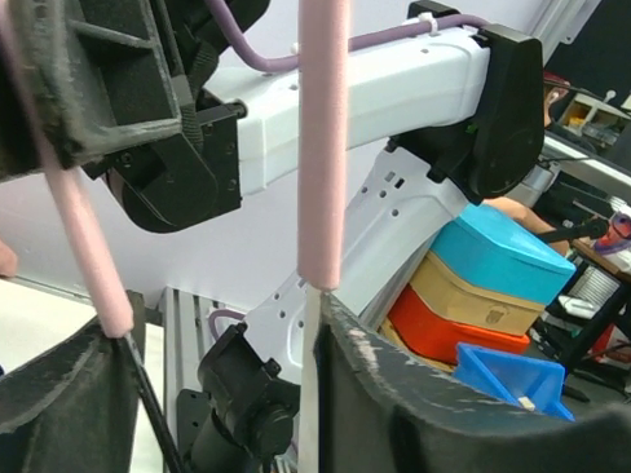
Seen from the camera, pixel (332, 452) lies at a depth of 11.0 cm.
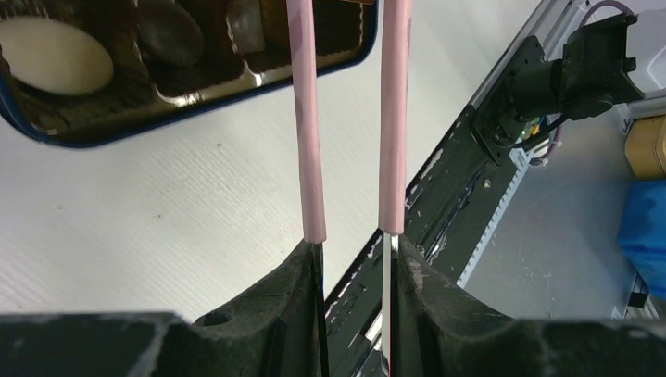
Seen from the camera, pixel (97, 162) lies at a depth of 25.6 cm.
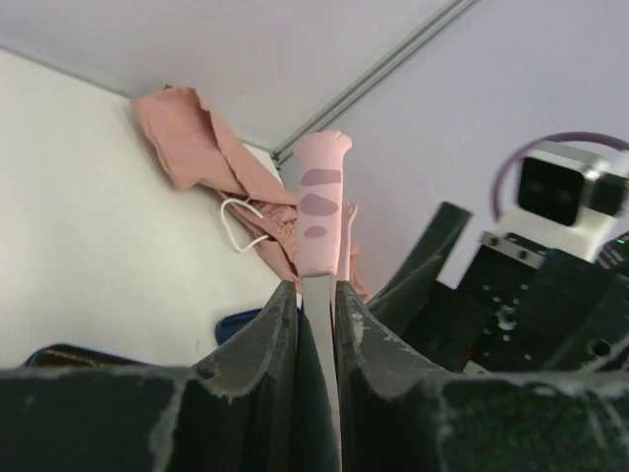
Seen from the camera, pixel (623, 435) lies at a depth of 3.0 cm.
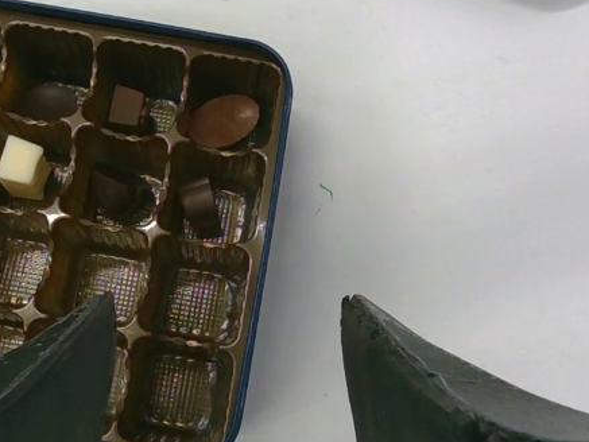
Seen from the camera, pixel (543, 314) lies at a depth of 30.7 cm.
